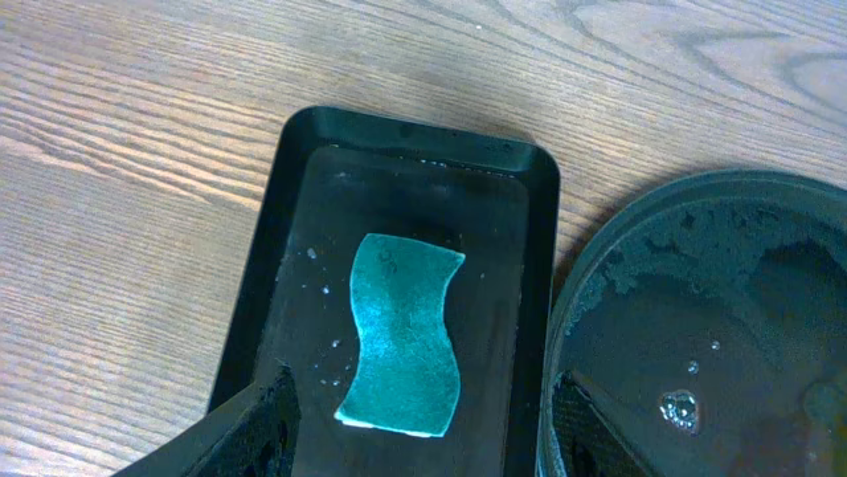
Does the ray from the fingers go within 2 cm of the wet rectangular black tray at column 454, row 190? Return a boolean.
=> False
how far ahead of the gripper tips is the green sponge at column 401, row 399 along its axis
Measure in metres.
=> About 0.111 m.
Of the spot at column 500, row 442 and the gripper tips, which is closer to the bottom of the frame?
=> The spot at column 500, row 442.
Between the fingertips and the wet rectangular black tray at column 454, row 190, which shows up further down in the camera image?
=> The fingertips.
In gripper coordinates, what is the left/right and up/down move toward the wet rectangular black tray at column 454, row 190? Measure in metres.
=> Right: 0.021 m / down: 0.036 m.
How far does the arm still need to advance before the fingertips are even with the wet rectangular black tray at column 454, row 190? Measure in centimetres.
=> About 23.2 cm.
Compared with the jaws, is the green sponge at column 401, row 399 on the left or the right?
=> Left.
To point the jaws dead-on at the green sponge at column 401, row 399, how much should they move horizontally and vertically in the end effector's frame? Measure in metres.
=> Left: 0.014 m / down: 0.120 m.
